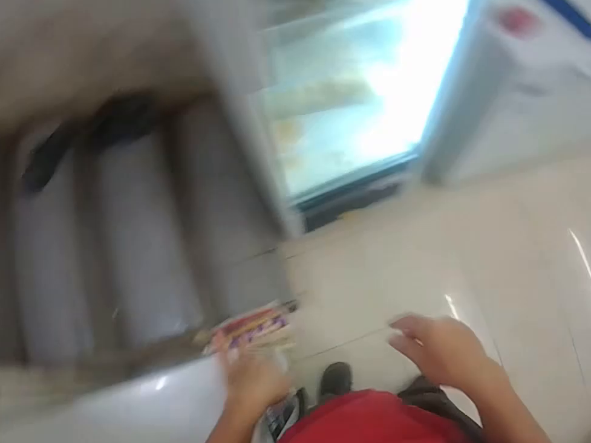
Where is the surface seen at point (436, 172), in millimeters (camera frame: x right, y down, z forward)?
(553, -206, 1390)

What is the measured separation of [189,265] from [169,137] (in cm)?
52.2

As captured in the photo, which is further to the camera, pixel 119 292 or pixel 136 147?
pixel 136 147

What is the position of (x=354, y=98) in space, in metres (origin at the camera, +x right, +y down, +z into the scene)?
(0.162, -0.350, 0.999)

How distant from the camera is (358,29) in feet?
2.498

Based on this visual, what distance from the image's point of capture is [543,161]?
1309mm

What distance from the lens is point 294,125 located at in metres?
0.979

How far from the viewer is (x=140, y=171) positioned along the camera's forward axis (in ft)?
4.324

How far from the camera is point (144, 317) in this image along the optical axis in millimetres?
1119

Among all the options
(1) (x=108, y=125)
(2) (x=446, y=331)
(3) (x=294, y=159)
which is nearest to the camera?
(2) (x=446, y=331)

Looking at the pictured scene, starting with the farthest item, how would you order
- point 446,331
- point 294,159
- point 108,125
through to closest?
point 108,125 → point 294,159 → point 446,331

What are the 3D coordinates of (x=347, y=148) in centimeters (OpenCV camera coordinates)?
(17.0, -24.3, 120.5)

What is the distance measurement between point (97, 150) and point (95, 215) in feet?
0.891

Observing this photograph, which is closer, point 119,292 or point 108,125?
point 119,292

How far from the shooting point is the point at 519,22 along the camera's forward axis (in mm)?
723

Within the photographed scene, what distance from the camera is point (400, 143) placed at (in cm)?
130.0

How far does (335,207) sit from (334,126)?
369 millimetres

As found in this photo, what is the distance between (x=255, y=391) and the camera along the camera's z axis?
506mm

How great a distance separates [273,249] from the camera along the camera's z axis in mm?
1417

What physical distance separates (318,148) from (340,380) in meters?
0.818

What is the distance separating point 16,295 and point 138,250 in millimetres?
474

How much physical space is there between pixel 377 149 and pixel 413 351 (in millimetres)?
973
